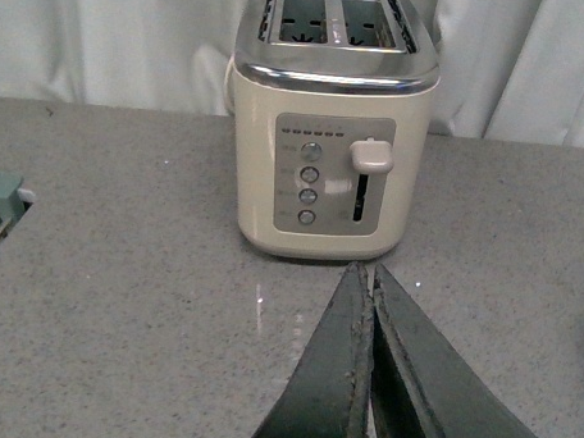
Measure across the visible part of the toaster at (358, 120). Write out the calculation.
Real size ≈ 13.9 cm
Endpoints: (236, 111), (426, 125)
Size in pixels = √((426 − 236)² + (125 − 111)²) = 191 px
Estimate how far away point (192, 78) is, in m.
0.645
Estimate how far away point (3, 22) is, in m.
0.603
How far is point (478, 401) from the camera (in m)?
0.065
